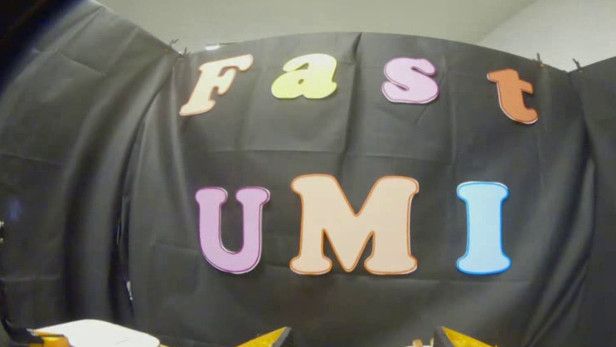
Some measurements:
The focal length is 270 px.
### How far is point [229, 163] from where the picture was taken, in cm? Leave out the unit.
91.5

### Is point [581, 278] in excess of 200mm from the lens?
yes

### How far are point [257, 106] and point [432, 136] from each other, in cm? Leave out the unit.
62.2

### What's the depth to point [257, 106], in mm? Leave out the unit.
958

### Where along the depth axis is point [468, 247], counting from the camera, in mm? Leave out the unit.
668

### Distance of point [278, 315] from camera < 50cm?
no

